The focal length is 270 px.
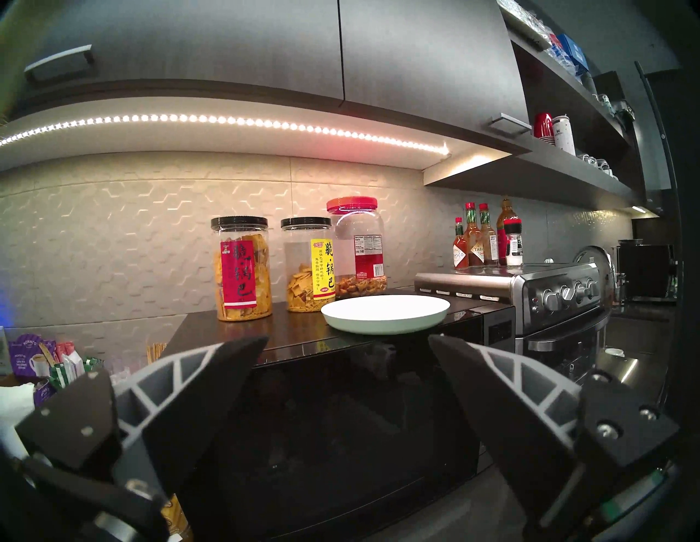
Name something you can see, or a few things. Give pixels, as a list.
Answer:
- plate [385, 314]

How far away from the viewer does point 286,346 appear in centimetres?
29.4

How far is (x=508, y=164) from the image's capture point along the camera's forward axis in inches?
24.80

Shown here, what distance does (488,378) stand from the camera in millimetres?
74

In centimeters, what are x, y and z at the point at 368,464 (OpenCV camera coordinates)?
(2.5, 24.1, 30.5)

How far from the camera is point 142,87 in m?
0.245

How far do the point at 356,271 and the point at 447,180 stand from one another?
433mm

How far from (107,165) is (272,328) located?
1.734 ft

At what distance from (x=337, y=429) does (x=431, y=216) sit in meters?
0.725

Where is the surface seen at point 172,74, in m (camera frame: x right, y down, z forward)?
(-0.194, -0.215, 0.245)

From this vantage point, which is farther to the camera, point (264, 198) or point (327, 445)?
point (264, 198)

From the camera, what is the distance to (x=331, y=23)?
0.320 metres

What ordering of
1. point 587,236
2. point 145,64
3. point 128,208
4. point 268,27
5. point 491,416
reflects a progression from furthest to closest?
point 587,236 → point 128,208 → point 268,27 → point 145,64 → point 491,416

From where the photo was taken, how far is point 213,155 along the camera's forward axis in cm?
57.9

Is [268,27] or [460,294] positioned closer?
[268,27]

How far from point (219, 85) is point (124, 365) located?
0.591 m

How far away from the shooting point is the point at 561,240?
123.9 cm

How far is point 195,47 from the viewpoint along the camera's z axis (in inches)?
9.91
